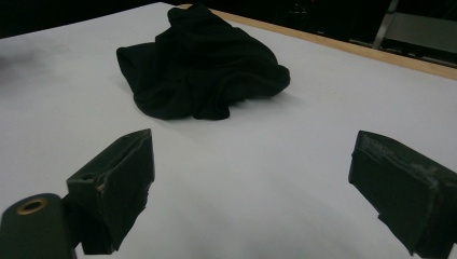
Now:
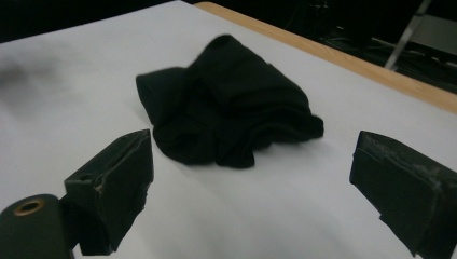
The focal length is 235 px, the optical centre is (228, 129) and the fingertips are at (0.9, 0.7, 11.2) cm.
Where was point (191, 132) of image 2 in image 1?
[167, 88]
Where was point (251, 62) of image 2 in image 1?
[219, 24]
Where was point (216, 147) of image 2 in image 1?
[190, 95]
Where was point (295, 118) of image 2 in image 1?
[263, 68]
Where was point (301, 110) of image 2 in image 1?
[267, 61]
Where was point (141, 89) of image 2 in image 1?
[122, 61]
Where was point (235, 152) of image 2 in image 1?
[209, 101]
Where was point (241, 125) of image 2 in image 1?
[213, 75]
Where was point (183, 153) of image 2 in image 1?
[161, 110]
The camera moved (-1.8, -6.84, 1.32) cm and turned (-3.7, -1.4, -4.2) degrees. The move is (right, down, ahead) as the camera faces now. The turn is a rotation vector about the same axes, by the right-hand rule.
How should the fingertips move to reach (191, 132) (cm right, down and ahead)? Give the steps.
Match in image 1: (167, 88)
Lens distortion: small
With the camera's turn undone = (167, 88) rotated by (3.7, 1.4, 4.2) degrees = (176, 68)
Disparity in y = 68 − 132 = -64 px
Pixels from centre = 68 − 129 = -61 px
Depth = (focal length × move down − pixels from centre × move ahead) ÷ disparity = (235 × (-6.84) − (-61) × 1.32) ÷ (-64) = (-1607.4 − (-80.52)) ÷ (-64) = -1526.88 ÷ (-64) = 23.9 cm
Right of the camera = (x − centre x) × depth ÷ focal length = (191 − 228) × 23.9 ÷ 235 = -3.8 cm
Down from the camera = (y − centre y) × depth ÷ focal length = (132 − 129) × 23.9 ÷ 235 = 0.3 cm
Offset = (right, down, depth) − fingertips = (-3.8, 0.3, 23.9) − (0.9, 0.7, 11.2) = (-4.7, -0.4, 12.7) cm
Is that point where the fingertips would close? no
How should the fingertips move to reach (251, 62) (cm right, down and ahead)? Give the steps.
Match in image 1: (219, 24)
Lens distortion: small
With the camera's turn undone = (219, 24) rotated by (3.7, 1.4, 4.2) degrees = (233, 5)
Disparity in y = 5 − 62 = -57 px
Pixels from centre = 5 − 129 = -124 px
Depth = (focal length × move down − pixels from centre × move ahead) ÷ disparity = (235 × (-6.84) − (-124) × 1.32) ÷ (-57) = (-1607.4 − (-163.68)) ÷ (-57) = -1443.72 ÷ (-57) = 25.3 cm
Right of the camera = (x − centre x) × depth ÷ focal length = (251 − 228) × 25.3 ÷ 235 = 2.5 cm
Down from the camera = (y − centre y) × depth ÷ focal length = (62 − 129) × 25.3 ÷ 235 = -7.2 cm
Offset = (right, down, depth) − fingertips = (2.5, -7.2, 25.3) − (0.9, 0.7, 11.2) = (1.6, -7.9, 14.1) cm
Is that point where the fingertips would close? no
